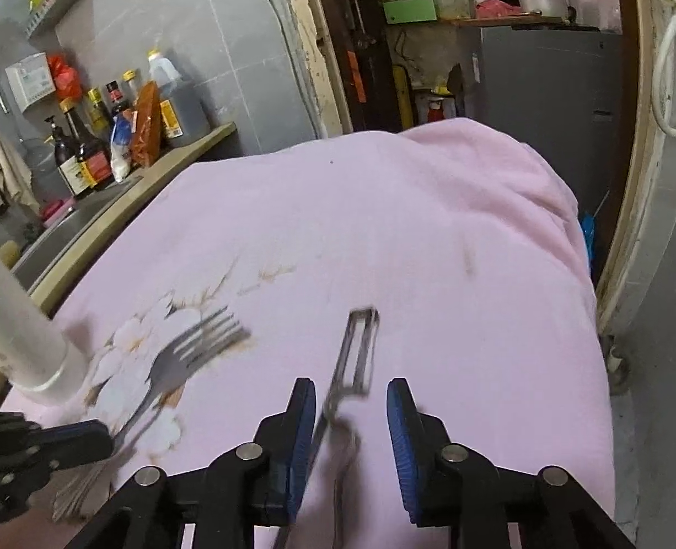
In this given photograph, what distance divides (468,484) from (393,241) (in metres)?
0.177

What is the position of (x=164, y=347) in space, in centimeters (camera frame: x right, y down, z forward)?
(-11.9, 4.8, 20.6)

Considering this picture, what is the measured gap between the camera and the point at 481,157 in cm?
25.9

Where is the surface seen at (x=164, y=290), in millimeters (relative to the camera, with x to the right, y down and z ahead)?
(-145, 11, 257)

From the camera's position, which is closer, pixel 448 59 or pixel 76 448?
pixel 76 448

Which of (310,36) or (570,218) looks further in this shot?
(310,36)

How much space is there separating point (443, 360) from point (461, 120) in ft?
0.809

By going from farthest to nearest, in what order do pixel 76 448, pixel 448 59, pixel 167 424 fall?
1. pixel 448 59
2. pixel 167 424
3. pixel 76 448

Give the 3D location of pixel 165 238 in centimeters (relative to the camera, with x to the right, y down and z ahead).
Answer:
(-18.2, -4.0, 32.6)

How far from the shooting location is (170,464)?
143 mm

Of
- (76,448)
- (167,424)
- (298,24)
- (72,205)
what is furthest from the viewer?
(72,205)

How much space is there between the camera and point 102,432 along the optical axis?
140mm

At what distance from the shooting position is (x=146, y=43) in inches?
23.41

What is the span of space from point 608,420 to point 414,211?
0.187m

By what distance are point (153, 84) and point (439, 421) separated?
808mm

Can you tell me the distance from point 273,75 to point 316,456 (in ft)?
2.357

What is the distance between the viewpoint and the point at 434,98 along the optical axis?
5.133 feet

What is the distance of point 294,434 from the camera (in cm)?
8.6

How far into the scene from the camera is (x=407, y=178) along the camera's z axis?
0.887ft

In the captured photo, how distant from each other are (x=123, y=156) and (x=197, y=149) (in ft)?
0.703

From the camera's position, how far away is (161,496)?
0.057 metres

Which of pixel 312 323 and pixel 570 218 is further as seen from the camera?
pixel 570 218

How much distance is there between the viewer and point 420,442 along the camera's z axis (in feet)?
0.269
